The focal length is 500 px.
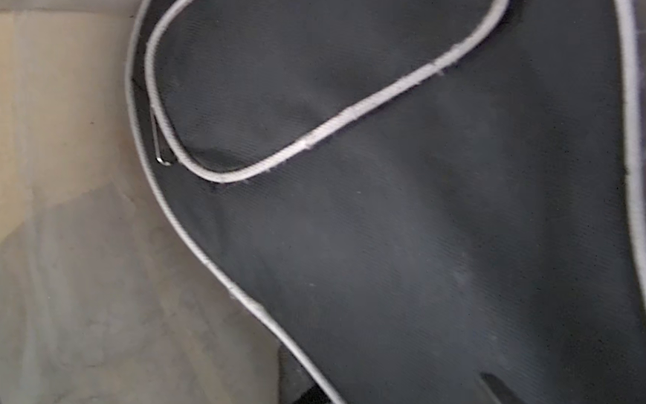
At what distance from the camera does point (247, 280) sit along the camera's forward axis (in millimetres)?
230

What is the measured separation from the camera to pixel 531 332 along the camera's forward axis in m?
0.202

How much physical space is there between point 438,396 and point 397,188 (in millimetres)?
76

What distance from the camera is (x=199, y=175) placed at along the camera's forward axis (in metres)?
0.222

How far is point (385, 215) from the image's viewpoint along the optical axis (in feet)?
0.674

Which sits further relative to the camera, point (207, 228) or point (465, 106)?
point (207, 228)

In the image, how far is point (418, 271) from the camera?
0.206m

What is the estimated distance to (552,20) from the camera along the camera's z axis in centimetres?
18.5

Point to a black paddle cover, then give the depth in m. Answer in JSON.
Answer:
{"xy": [387, 143], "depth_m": 0.201}

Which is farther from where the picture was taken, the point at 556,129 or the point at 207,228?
the point at 207,228

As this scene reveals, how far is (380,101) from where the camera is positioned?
19.7cm

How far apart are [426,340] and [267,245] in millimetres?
70

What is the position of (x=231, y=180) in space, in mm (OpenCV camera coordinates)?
(-40, -9, 215)

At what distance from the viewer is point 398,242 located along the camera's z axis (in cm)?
20.6

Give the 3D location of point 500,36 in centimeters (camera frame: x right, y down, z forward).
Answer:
(6.0, -5.5, 18.8)

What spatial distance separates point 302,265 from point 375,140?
0.189 ft
